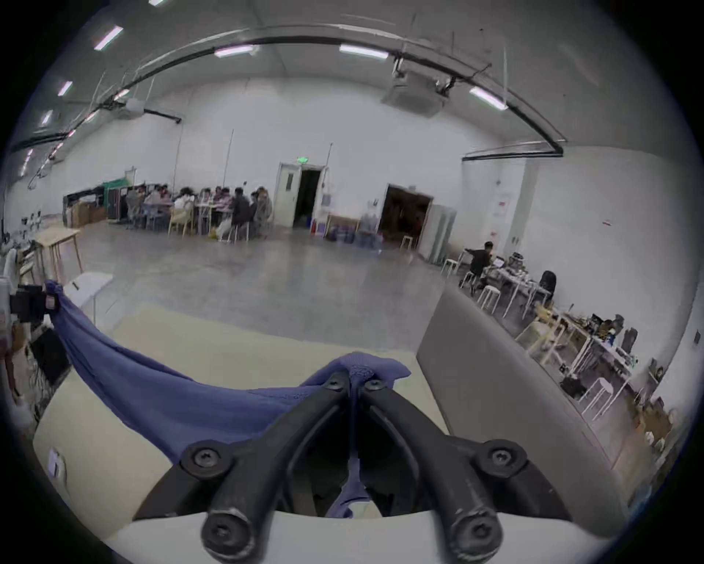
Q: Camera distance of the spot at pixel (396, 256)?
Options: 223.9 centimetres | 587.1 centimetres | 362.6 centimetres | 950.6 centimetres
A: 587.1 centimetres
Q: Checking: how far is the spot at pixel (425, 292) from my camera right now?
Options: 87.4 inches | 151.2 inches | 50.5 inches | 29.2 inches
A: 151.2 inches
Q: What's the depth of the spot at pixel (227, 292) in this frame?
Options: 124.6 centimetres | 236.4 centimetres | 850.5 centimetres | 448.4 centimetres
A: 236.4 centimetres
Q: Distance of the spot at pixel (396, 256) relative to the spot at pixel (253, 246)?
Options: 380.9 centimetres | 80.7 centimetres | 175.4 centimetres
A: 380.9 centimetres
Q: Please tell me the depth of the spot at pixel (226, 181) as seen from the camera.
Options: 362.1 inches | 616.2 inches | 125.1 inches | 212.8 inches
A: 212.8 inches
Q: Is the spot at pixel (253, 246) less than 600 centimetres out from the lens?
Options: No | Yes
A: Yes
